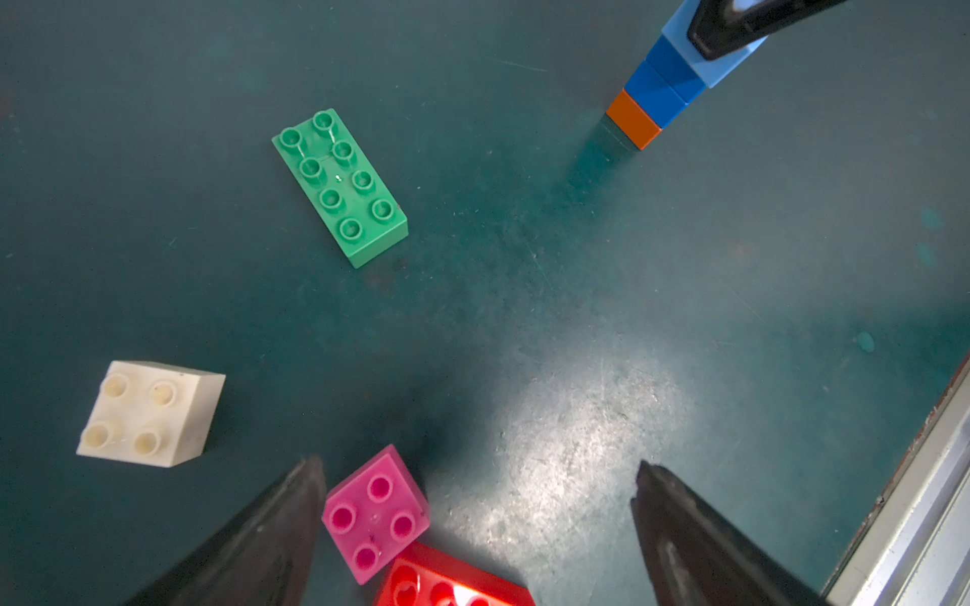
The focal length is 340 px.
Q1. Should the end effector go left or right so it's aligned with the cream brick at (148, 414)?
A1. Left.

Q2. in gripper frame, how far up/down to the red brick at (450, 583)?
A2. Down by 63 mm.

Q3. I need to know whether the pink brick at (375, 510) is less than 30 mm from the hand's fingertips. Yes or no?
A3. No.

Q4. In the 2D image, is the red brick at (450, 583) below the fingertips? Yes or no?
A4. Yes.

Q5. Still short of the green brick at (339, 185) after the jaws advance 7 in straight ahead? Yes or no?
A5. No.

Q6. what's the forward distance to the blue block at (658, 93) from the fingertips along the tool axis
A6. 139 mm.

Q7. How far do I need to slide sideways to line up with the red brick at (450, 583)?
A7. Left by 12 mm.

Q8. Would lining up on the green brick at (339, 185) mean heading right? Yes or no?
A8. No.

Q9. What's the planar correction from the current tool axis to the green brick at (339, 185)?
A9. Left by 64 mm / up by 60 mm.

